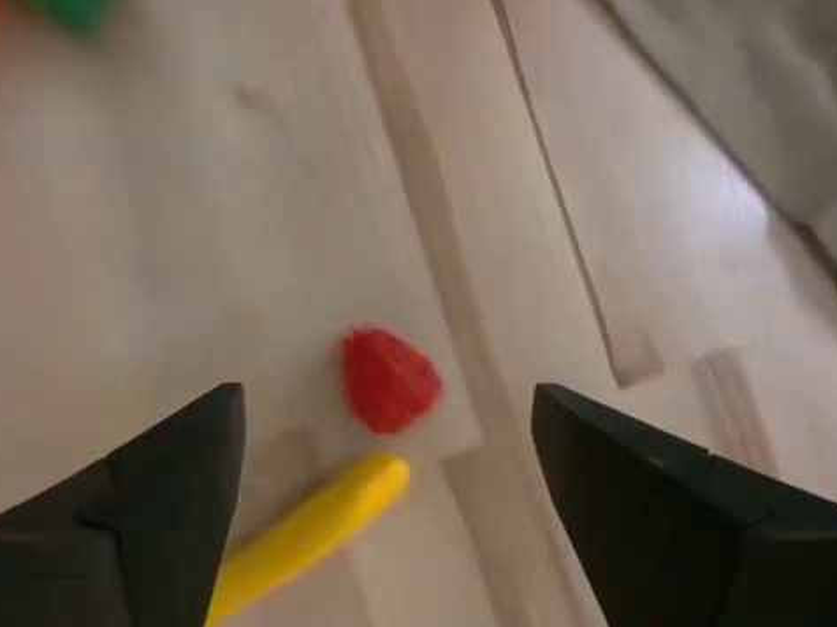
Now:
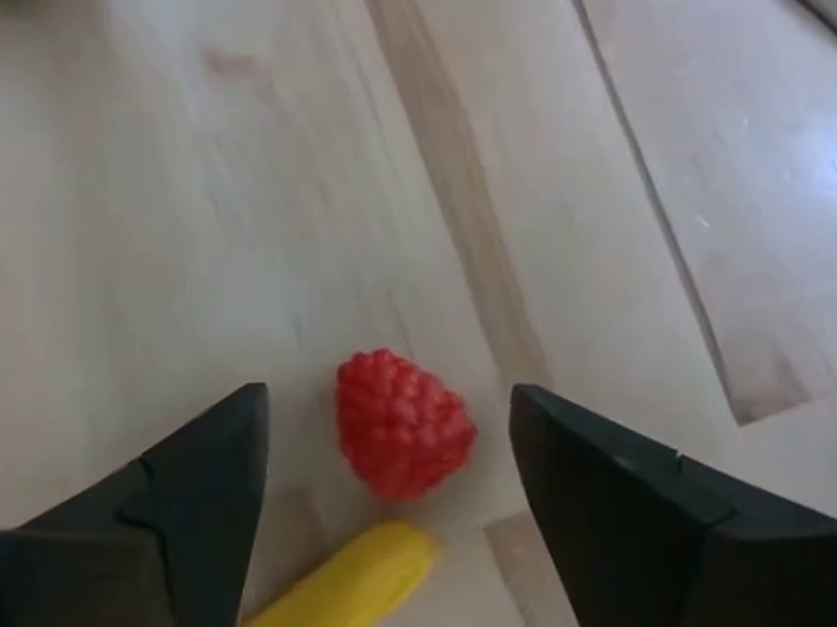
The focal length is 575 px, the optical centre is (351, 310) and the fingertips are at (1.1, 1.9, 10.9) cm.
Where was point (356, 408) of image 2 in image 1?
[352, 367]
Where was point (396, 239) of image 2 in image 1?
[382, 244]
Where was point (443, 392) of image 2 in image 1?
[420, 357]
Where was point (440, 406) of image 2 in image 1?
[418, 367]
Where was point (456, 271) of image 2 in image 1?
[426, 269]
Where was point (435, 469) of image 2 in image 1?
[412, 413]
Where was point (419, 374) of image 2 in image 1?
[401, 344]
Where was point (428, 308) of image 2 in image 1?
[405, 295]
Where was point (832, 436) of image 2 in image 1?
[679, 397]
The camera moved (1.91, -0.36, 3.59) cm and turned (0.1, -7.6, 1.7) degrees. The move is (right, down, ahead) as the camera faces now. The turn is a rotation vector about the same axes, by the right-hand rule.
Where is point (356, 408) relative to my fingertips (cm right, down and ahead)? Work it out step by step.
Match in image 1: (352, 367)
Lens distortion: small
Corrected for the turn = (352, 367) rotated by (-0.1, 7.6, -1.7) degrees = (430, 367)
Shift in x = 430 - 356 = 74 px
Pixels from centre = 430 - 351 = 79 px
Depth = (focal length · move right - pixels from centre · move ahead) / shift = (575 · 1.91 - 79 · 3.59) / 74 = (1098.25 - 283.61) / 74 = 814.64 / 74 = 11.0 cm
Right of the camera = (x - centre x) · depth / focal length = (356 - 351) · 11.0 / 575 = 0.1 cm
Down from the camera = (y - centre y) · depth / focal length = (408 - 310) · 11.0 / 575 = 1.9 cm
Offset = (right, down, depth) - fingertips = (0.1, 1.9, 11.0) - (1.1, 1.9, 10.9) = (-1.0, 0.0, 0.1) cm
Is that point where the fingertips would close? yes
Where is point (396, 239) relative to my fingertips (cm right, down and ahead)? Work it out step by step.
Match in image 1: (382, 244)
Lens distortion: small
Corrected for the turn = (382, 244) rotated by (-0.1, 7.6, -1.7) degrees = (457, 242)
Shift in x = 457 - 396 = 61 px
Pixels from centre = 457 - 351 = 106 px
Depth = (focal length · move right - pixels from centre · move ahead) / shift = (575 · 1.91 - 106 · 3.59) / 61 = (1098.25 - 380.54) / 61 = 717.71 / 61 = 11.8 cm
Right of the camera = (x - centre x) · depth / focal length = (396 - 351) · 11.8 / 575 = 0.9 cm
Down from the camera = (y - centre y) · depth / focal length = (239 - 310) · 11.8 / 575 = -1.5 cm
Offset = (right, down, depth) - fingertips = (0.9, -1.5, 11.8) - (1.1, 1.9, 10.9) = (-0.2, -3.4, 0.9) cm
Is that point where the fingertips would close? no
